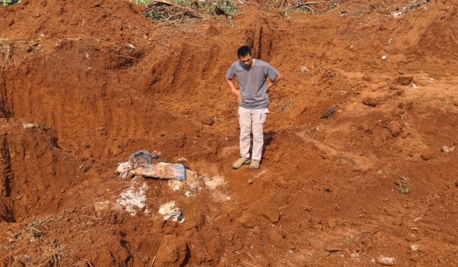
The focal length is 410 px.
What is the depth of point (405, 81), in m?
8.844
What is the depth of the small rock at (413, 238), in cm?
468.0
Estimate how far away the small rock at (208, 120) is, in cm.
818.8
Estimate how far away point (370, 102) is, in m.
7.957
